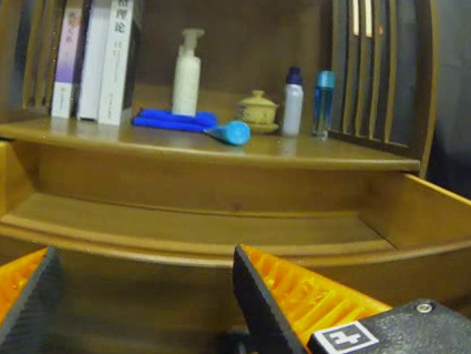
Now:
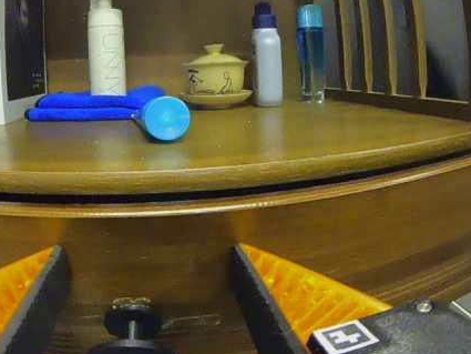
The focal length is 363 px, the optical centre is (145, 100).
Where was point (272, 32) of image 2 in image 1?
[298, 88]
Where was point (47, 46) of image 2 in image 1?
[138, 73]
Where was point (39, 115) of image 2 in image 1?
[141, 122]
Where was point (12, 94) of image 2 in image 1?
[124, 106]
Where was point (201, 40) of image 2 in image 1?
[248, 85]
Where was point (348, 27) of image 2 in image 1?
[350, 90]
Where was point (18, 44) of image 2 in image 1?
[129, 72]
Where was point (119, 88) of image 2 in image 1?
[192, 111]
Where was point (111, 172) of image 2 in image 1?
[217, 153]
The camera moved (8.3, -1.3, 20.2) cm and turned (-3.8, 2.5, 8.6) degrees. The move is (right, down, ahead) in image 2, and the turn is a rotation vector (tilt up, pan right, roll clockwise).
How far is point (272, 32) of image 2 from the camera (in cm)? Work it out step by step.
In image 1: (298, 88)
Lens distortion: too large to triangulate
Estimated depth ≈ 39.8 cm
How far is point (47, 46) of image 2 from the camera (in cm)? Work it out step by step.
In image 1: (138, 73)
Lens distortion: too large to triangulate
Estimated depth ≈ 51.9 cm
